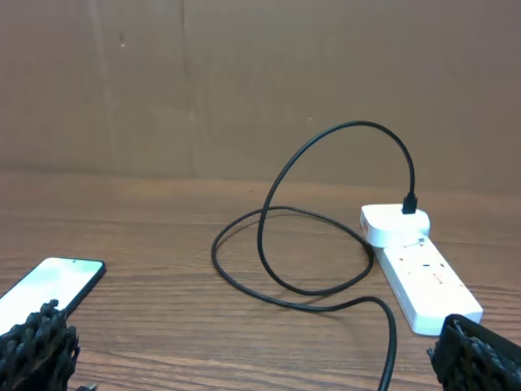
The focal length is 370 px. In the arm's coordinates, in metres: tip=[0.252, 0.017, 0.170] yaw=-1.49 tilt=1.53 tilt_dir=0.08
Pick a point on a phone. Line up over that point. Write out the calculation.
Phone: pixel (61, 279)
Spot straight below the gripper: below the picture
Gap right in the picture ≈ -0.208 m
Gap up in the picture ≈ 0.232 m
Picture right, in the arm's axes = (cos(yaw), sin(yaw)) = (cos(-1.49), sin(-1.49)) = (0.081, -0.997)
Picture up, in the arm's axes = (-sin(yaw), cos(yaw)) = (0.997, 0.081)
Move = gap right * picture right + gap up * picture up = -0.208 * (0.081, -0.997) + 0.232 * (0.997, 0.081) = (0.214, 0.226) m
Goal = tip + move = (0.252, 0.017) + (0.214, 0.226) = (0.466, 0.243) m
Distance to move = sqrt(0.214^2 + 0.226^2) = 0.311 m
Lined up before moving (within 0.02 m)? 0.311 >= 0.02, so no
